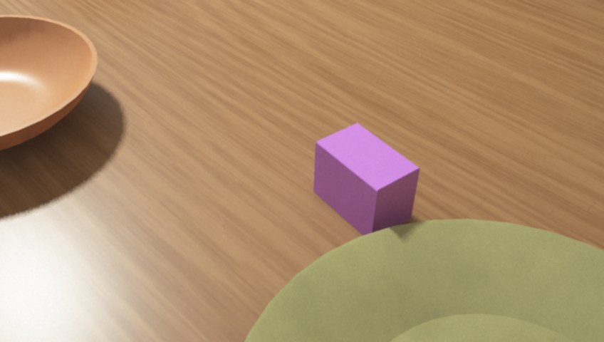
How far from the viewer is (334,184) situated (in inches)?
13.32

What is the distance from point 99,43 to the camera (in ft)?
1.577

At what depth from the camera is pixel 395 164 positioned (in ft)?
1.063

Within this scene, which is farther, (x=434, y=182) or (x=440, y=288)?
(x=434, y=182)

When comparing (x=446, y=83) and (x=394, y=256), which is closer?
(x=394, y=256)

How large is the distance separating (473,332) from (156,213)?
0.171 m

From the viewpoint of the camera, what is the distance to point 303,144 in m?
0.392

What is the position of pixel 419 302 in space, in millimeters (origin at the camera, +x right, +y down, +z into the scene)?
(54, 60, 294)

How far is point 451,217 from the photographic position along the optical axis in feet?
1.137

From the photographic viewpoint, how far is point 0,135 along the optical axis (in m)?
0.341

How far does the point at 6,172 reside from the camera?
367 mm

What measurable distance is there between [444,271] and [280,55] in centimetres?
23.0

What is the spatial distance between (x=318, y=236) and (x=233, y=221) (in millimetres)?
46

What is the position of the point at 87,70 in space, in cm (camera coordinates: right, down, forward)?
(-13.5, -6.4, 40.7)

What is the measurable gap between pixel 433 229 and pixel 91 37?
12.17 inches

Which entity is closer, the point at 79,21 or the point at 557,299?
the point at 557,299

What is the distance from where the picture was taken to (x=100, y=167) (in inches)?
14.66
